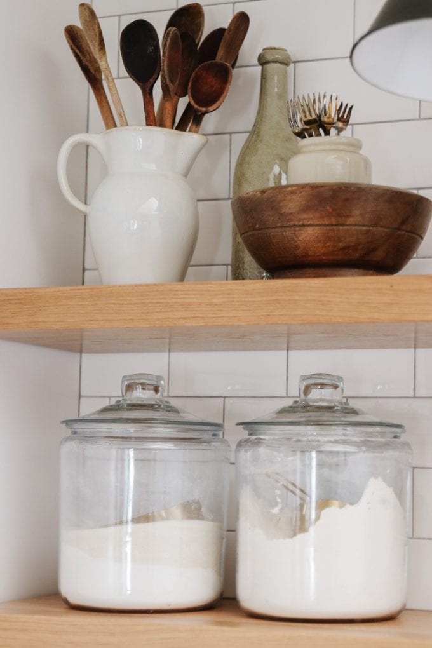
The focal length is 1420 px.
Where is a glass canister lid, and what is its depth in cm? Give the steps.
Pixel: (320, 411)
Opposite edges: (238, 422), (404, 427)
Size in the image = √((404 − 238)² + (427 − 422)²) = 166 px
Physical size ≈ 16.8 cm
Depth = focal length × physical size ÷ size in the image = 1420 × 16.8 ÷ 166 = 143.7 cm
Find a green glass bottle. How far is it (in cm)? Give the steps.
Pixel: (264, 150)
Opposite edges: (241, 279), (281, 47)
Size in the image = √((281 − 241)² + (279 − 47)²) = 235 px
Physical size ≈ 25.8 cm
Depth = focal length × physical size ÷ size in the image = 1420 × 25.8 ÷ 235 = 155.9 cm
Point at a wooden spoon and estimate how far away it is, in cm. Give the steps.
Pixel: (141, 61)
Opposite edges: (136, 21), (152, 124)
Size in the image = √((152 − 136)² + (124 − 21)²) = 104 px
Physical size ≈ 11.3 cm
Depth = focal length × physical size ÷ size in the image = 1420 × 11.3 ÷ 104 = 154.3 cm
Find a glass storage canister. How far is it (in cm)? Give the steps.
Pixel: (323, 510)
Opposite edges: (321, 374), (323, 619)
Size in the image = √((323 − 321)² + (619 − 374)²) = 245 px
Physical size ≈ 24.2 cm
Depth = focal length × physical size ÷ size in the image = 1420 × 24.2 ÷ 245 = 140.3 cm
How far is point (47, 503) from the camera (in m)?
1.625
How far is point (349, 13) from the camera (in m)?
1.628
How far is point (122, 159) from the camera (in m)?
1.525
